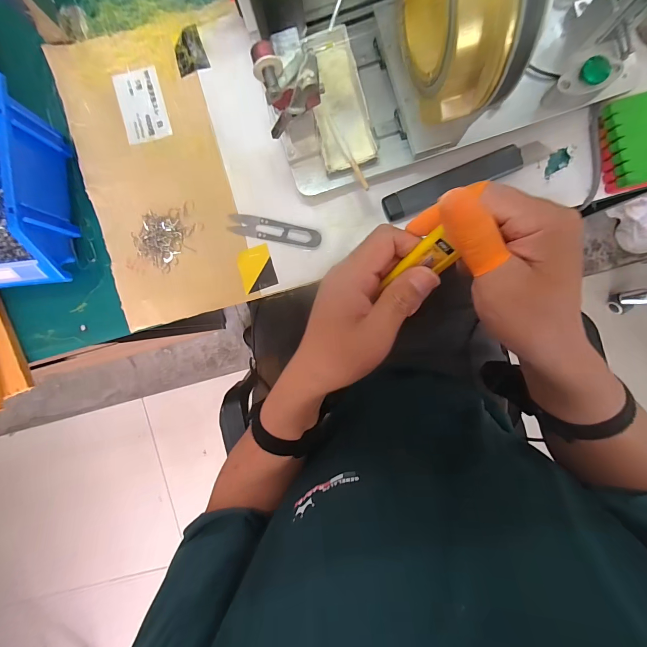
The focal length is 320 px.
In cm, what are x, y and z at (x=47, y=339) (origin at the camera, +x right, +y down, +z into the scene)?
(-31.9, 1.8, 37.3)

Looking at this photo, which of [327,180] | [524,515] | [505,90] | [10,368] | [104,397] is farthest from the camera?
[104,397]

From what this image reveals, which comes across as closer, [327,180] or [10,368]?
[327,180]

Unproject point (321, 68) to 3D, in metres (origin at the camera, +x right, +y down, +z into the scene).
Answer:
(-0.002, -0.247, 0.314)

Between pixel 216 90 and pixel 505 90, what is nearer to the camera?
pixel 505 90

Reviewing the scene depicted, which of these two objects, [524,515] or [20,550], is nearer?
[524,515]

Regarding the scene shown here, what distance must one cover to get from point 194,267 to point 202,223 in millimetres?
50

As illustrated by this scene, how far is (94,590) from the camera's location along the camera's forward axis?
1516mm

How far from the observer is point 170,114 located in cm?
35.8

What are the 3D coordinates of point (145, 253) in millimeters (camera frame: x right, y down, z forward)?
(-197, -78, 359)

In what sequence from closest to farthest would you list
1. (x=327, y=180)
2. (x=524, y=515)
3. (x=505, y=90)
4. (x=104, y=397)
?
(x=505, y=90) < (x=524, y=515) < (x=327, y=180) < (x=104, y=397)

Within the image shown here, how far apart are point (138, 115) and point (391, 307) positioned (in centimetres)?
36.0

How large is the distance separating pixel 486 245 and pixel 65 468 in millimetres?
1954

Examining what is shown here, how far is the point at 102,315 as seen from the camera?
14.73 inches

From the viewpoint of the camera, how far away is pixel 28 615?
1.44 metres

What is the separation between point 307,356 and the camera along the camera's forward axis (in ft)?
0.82

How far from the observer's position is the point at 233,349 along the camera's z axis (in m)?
1.14

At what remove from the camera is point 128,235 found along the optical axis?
0.36m

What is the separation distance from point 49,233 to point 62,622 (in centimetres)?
202.3

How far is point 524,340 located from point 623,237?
3.715 ft

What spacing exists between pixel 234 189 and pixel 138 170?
4.50 inches

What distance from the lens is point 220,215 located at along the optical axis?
0.35 m

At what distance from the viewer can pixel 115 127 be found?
1.183 feet
